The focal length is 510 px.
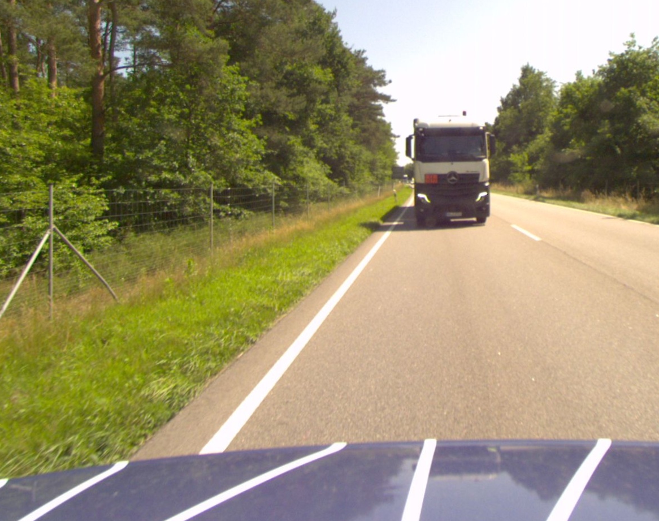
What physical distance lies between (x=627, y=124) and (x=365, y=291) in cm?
3452

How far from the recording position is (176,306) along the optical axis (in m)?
7.73

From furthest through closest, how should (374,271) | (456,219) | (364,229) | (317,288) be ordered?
(456,219) > (364,229) > (374,271) > (317,288)

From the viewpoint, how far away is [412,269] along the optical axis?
9.52m

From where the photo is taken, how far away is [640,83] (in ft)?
94.0

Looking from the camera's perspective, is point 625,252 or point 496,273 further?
point 625,252

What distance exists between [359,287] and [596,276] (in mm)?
3794

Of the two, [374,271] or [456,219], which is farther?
[456,219]

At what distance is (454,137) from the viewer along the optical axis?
17012 mm

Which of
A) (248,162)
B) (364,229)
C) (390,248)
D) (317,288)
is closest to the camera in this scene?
(317,288)

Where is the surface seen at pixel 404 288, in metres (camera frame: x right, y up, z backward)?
(1.20, -0.43, -8.04)

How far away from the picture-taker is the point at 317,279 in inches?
351

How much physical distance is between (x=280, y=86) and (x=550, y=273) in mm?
21519

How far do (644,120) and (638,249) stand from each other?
2188 centimetres

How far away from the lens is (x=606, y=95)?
100.0ft

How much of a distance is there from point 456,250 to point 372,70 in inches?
2506

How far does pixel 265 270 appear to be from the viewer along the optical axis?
1016 centimetres

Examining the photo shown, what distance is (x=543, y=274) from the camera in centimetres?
818

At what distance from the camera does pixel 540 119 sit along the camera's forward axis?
7103 cm

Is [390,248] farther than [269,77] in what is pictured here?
No

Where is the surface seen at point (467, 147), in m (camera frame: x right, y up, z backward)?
(5.03, 4.02, -17.79)

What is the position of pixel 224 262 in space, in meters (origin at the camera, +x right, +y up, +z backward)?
(-1.84, 0.01, -10.21)

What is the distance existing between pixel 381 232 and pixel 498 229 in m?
3.71
